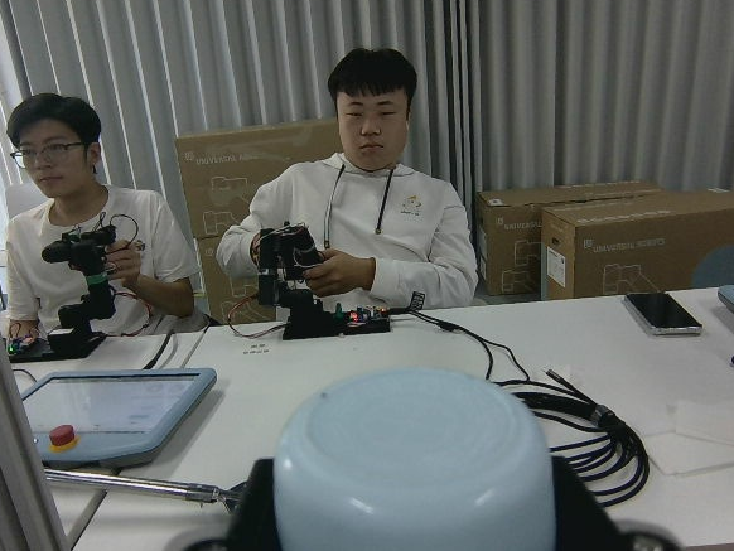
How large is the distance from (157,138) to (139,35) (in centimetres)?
52.3

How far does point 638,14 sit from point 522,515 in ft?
11.464

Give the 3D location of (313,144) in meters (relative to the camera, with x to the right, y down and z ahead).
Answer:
(-0.258, -0.631, 2.817)

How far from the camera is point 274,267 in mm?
1125

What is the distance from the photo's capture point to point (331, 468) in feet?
0.364

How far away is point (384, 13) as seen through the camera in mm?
3011

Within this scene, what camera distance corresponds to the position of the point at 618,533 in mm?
114

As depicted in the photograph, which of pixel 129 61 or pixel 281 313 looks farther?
pixel 129 61

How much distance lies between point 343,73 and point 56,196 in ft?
2.414

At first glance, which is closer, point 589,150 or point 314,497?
point 314,497

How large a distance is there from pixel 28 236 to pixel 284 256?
0.690 m

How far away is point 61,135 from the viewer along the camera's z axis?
1323 mm

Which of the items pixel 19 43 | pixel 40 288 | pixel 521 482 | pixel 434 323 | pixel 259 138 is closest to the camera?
pixel 521 482

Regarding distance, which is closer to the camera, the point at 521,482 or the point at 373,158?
the point at 521,482

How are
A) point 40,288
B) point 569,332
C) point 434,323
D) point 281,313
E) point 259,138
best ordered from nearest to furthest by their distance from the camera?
1. point 569,332
2. point 434,323
3. point 281,313
4. point 40,288
5. point 259,138

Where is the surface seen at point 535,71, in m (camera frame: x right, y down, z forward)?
(0.892, -1.083, 3.107)

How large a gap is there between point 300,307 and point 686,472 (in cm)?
67.0

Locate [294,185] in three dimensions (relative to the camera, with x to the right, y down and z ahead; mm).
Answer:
(-185, -228, 1495)

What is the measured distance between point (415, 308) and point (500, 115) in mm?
2206

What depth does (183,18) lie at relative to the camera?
3.027 meters

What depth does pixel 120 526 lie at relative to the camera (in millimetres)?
649

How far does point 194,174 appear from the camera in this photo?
2.801 metres

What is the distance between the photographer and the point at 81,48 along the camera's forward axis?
10.016ft
